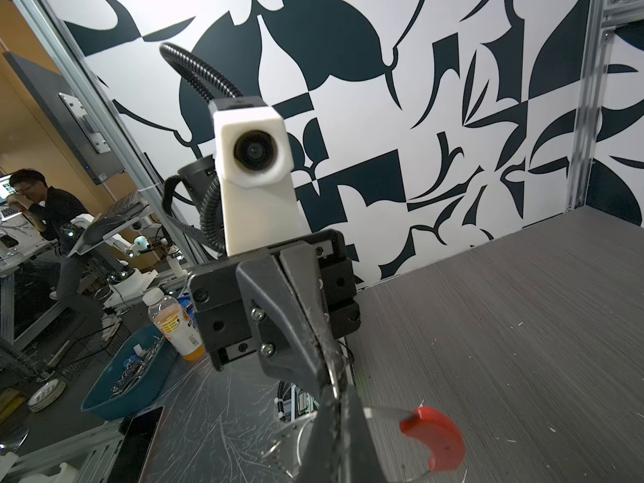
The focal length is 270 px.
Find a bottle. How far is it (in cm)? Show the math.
Location: (167, 316)
Opposite edges: (149, 290), (199, 357)
Apparent size = √((199 − 149)² + (357 − 290)²) = 84 px
Physical size ≈ 20.1 cm
Distance = focal length × physical size / apparent size = 270 × 20.1 / 84 = 64.6 cm
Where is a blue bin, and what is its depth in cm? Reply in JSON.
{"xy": [108, 408], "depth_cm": 58.2}
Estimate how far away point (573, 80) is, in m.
0.64
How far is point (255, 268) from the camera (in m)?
0.14
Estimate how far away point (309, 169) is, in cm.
64.3
